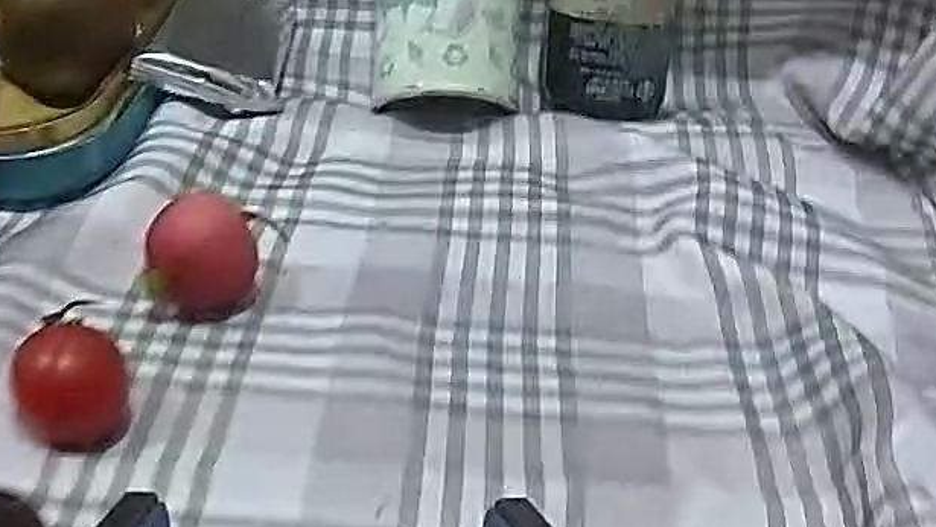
With y growing downward, would a filter keeping objects whose y is smaller than the y of the red tomato at column 69, row 367 keep the pink-red round fruit at column 204, row 250?
Answer:
Yes
Considering only the silver packet at column 212, row 51 and the red tomato at column 69, row 367, is the silver packet at column 212, row 51 in the background or the foreground?
Answer:
The background
Counting objects from the left edge of the photo, would the dark brown round fruit at column 60, row 23 be counted before the silver packet at column 212, row 51?
Answer:
Yes
If sunlight bounced off a mirror at the silver packet at column 212, row 51 and landed on the dark brown round fruit at column 60, row 23, which way in the frame would the reflected light travel, right or left?
Answer:
Left
If the photo were read like a map with north at the top, which of the pink-red round fruit at column 204, row 250 or the dark brown round fruit at column 60, row 23 would be further south?
Answer:
The pink-red round fruit
Would the red tomato at column 69, row 367 mostly fit inside a crop of the image's right half?
Answer:
No
